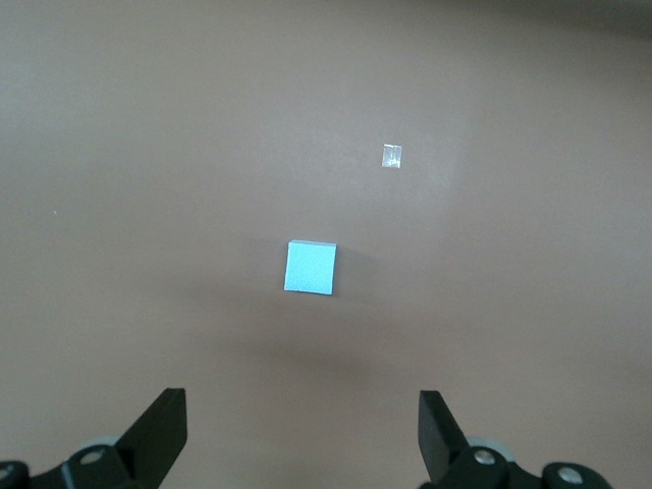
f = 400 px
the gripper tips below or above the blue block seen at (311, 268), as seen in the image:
below
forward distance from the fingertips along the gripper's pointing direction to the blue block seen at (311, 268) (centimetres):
33.3
